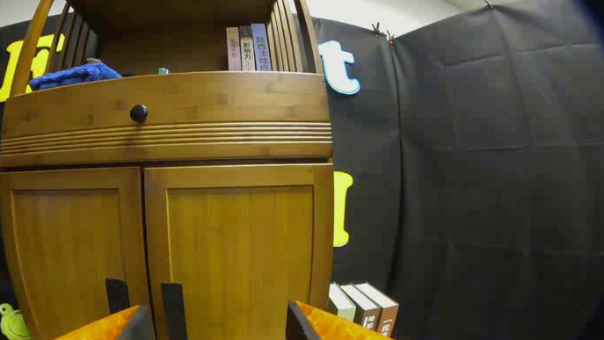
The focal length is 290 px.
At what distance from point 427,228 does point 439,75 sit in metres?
0.712

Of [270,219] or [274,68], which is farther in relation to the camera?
[274,68]

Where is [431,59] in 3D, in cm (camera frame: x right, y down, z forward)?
(63.2, -55.6, 111.7)

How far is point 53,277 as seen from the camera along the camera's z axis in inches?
11.27

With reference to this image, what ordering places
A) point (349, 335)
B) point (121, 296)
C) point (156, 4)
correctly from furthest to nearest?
point (156, 4) → point (121, 296) → point (349, 335)

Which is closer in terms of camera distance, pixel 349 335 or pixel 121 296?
pixel 349 335

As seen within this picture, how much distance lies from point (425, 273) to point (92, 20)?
5.036 feet

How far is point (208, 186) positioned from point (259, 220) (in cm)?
9.0

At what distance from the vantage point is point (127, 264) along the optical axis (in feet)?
1.067

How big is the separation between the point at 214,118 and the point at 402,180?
966mm

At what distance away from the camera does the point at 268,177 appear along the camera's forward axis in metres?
0.393

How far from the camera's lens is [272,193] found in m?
0.395

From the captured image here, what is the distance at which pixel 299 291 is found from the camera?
39.9 cm

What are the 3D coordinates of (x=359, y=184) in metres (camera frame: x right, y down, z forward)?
(0.240, 0.063, 1.156)

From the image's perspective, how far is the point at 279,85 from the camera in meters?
0.416

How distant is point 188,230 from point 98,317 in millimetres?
240

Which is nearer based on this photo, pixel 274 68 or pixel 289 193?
pixel 289 193

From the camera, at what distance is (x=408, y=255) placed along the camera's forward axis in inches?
41.56

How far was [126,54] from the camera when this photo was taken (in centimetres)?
73.4

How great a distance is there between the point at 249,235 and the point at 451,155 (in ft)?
3.068

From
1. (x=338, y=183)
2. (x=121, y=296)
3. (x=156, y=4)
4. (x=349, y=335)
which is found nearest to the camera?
(x=349, y=335)

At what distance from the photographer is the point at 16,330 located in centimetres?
27.0

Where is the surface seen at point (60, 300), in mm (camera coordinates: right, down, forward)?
(-374, 251, 285)
